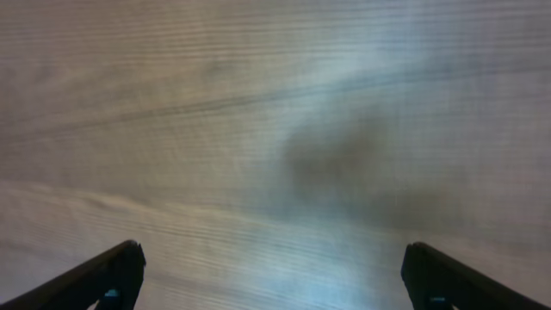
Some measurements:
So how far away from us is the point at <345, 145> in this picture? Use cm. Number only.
20.2

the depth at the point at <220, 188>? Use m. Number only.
0.235

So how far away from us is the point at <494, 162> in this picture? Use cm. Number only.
17.8

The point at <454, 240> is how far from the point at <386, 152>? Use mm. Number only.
76

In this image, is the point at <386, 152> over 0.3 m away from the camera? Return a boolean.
false

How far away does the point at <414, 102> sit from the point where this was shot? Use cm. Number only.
18.6

